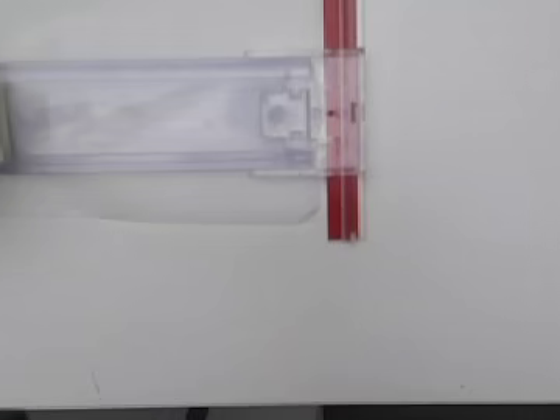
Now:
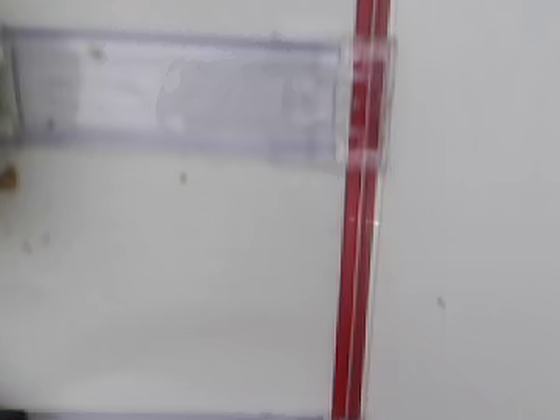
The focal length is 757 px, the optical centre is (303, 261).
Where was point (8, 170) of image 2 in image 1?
out of view
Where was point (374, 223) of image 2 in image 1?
out of view
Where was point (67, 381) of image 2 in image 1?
[16, 25]
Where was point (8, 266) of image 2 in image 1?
out of view
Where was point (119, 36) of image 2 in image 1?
out of view
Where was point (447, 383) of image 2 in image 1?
[457, 0]
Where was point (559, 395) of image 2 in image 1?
out of view
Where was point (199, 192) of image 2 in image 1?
out of view
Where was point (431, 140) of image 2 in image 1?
out of view
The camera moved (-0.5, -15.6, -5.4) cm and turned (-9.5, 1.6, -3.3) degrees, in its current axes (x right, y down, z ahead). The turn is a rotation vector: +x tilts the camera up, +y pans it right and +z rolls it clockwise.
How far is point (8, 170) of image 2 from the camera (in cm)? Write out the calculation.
Same point in image 1: out of view, so can't triangulate
Depth by eye ≈ 24.2 cm
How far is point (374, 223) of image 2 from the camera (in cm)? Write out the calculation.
Same point in image 1: out of view, so can't triangulate
Depth by eye ≈ 24.9 cm
